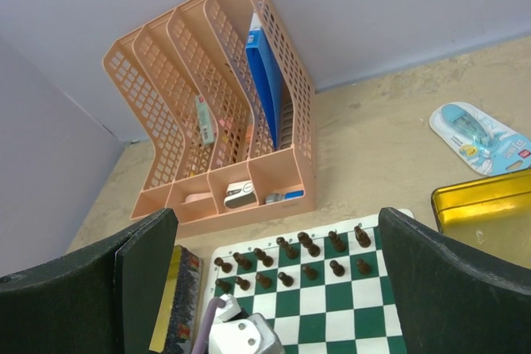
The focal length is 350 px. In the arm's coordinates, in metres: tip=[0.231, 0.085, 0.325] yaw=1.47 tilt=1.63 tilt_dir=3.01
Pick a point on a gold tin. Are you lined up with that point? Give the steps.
Gold tin: pixel (529, 213)
Going straight down, the gripper lands: below the picture
Gap right in the picture ≈ 0.170 m
Gap up in the picture ≈ 0.151 m
Picture right, in the arm's axes = (cos(yaw), sin(yaw)) = (cos(1.47), sin(1.47)) = (0.101, 0.995)
Picture up, in the arm's axes = (-sin(yaw), cos(yaw)) = (-0.995, 0.101)
Move = gap right × picture right + gap up × picture up = 0.170 × (0.101, 0.995) + 0.151 × (-0.995, 0.101) = (-0.133, 0.184) m
Goal = tip + move = (0.231, 0.085) + (-0.133, 0.184) = (0.098, 0.269) m
Distance to move = √((-0.133)² + 0.184²) = 0.227 m
Lined up (within 0.02 m)? 0.227 ≥ 0.02, so no
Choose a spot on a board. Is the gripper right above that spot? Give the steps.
Board: pixel (331, 316)
Going straight down, the gripper lands: below the picture
Gap right in the picture ≈ -0.086 m
Gap up in the picture ≈ 0.078 m
Picture right, in the arm's axes = (cos(yaw), sin(yaw)) = (cos(1.47), sin(1.47)) = (0.101, 0.995)
Picture up, in the arm's axes = (-sin(yaw), cos(yaw)) = (-0.995, 0.101)
Move = gap right × picture right + gap up × picture up = -0.086 × (0.101, 0.995) + 0.078 × (-0.995, 0.101) = (-0.086, -0.078) m
Goal = tip + move = (0.231, 0.085) + (-0.086, -0.078) = (0.145, 0.007) m
Distance to move = √((-0.086)² + (-0.078)²) = 0.116 m
Lined up (within 0.02 m)? 0.116 ≥ 0.02, so no
